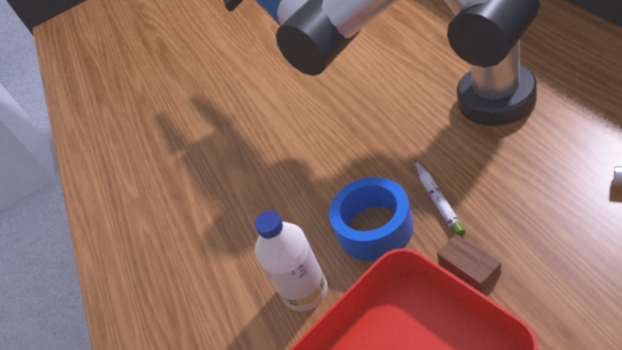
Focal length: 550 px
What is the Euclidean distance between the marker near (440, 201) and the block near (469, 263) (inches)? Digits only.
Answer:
4
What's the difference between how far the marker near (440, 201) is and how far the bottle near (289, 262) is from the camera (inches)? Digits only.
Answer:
4
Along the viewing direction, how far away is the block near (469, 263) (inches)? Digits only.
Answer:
26
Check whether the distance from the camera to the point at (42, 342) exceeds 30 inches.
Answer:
yes
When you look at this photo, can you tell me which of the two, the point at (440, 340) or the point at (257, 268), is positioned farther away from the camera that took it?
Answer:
point at (257, 268)
